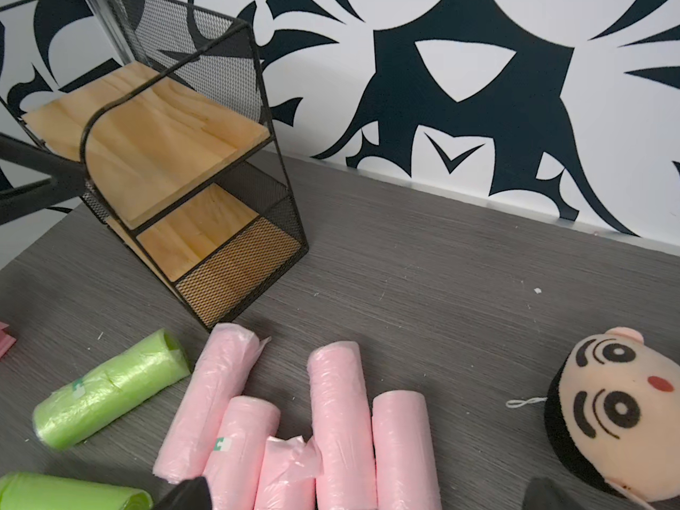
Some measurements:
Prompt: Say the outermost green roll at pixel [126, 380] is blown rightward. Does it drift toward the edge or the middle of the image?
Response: the middle

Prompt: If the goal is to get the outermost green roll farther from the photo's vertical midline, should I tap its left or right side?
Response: right

